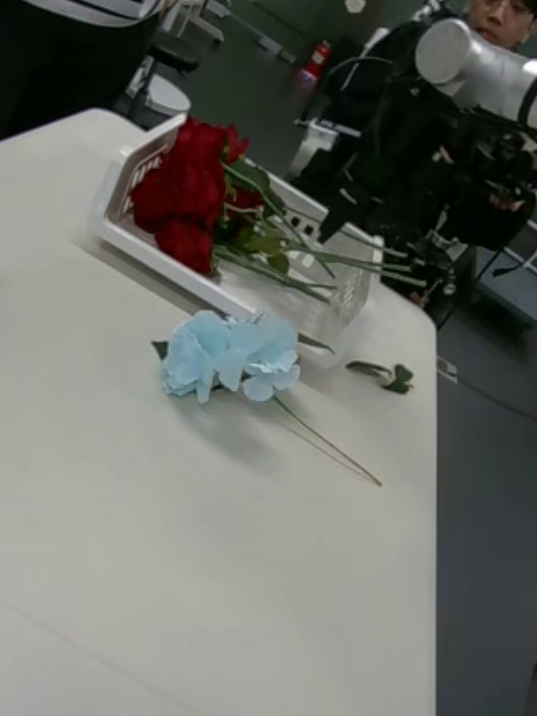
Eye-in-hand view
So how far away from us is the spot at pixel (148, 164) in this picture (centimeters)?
I'd estimate 86.3 cm.
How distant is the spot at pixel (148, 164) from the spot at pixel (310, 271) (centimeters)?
About 31.0 cm, straight-line.
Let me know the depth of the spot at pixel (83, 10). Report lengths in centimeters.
117.5 cm from the camera.
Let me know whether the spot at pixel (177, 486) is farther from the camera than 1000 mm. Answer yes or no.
No.
